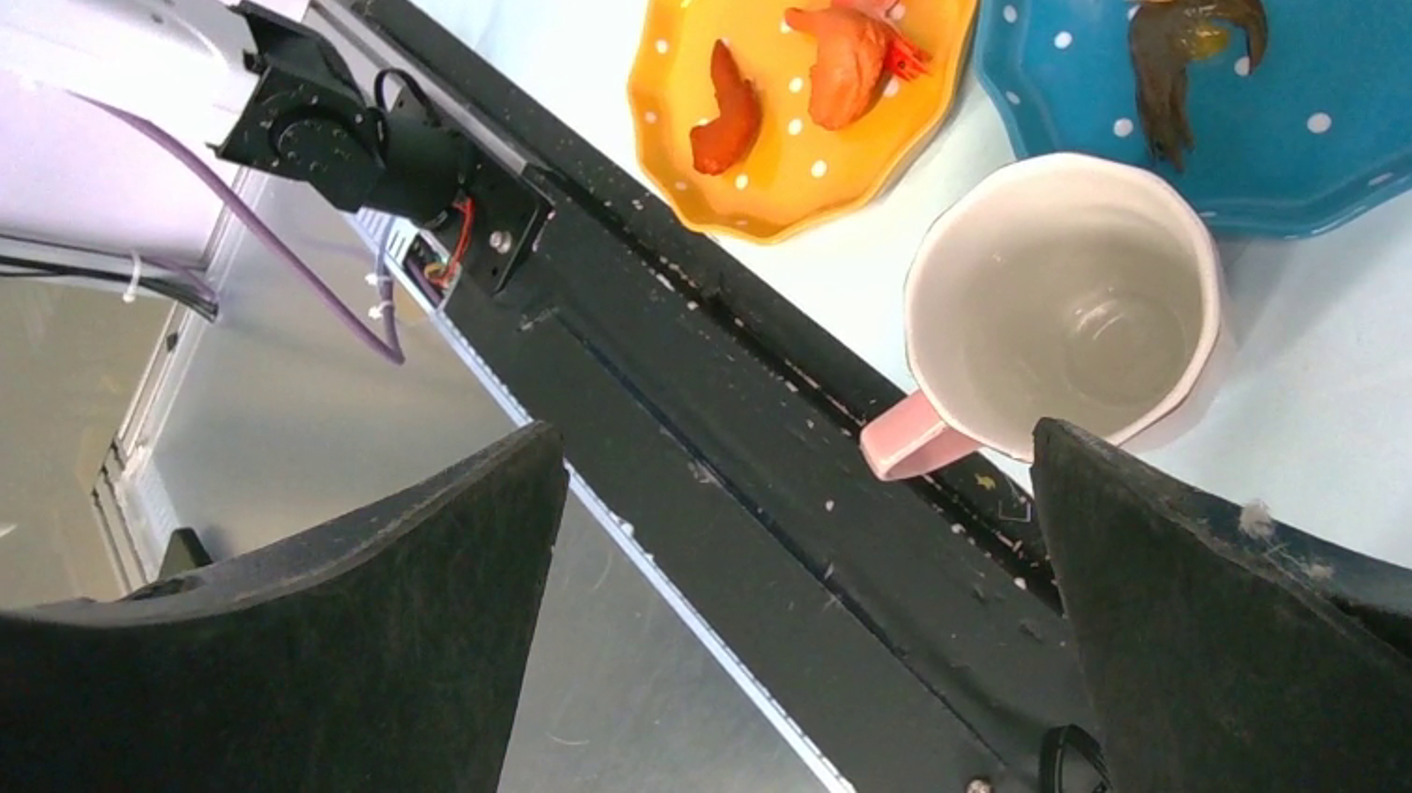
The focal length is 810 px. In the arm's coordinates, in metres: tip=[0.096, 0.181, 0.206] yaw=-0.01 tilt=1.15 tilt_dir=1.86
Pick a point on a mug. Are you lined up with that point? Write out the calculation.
Mug: pixel (1065, 273)
Going straight down, the gripper lands at: (1078, 466)
Error right in the image ~ 0.010 m
Error up in the image ~ 0.065 m
Image right, in the arm's axes = (cos(yaw), sin(yaw)) = (cos(-0.01), sin(-0.01)) = (1.000, -0.010)
Image up, in the arm's axes = (-sin(yaw), cos(yaw)) = (0.010, 1.000)
Move = error right * image right + error up * image up = 0.010 * (1.000, -0.010) + 0.065 * (0.010, 1.000) = (0.011, 0.065) m
New position = tip + move = (0.096, 0.181) + (0.011, 0.065) = (0.107, 0.246) m
Distance to move = sqrt(0.011**2 + 0.065**2) = 0.066 m
Lined up (within 0.02 m)? 0.066 >= 0.02, so no
